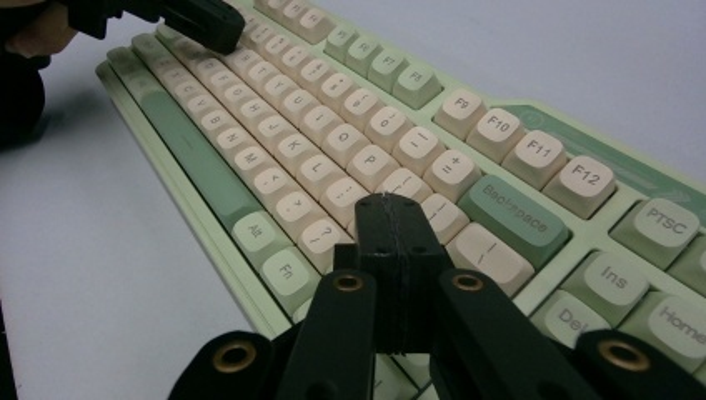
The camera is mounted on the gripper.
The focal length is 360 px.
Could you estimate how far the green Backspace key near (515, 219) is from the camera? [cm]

Close to 12.6 cm.

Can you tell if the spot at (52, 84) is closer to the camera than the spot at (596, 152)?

No

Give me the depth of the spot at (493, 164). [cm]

14.7 cm from the camera.

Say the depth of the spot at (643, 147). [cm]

Roughly 17.5 cm from the viewpoint.

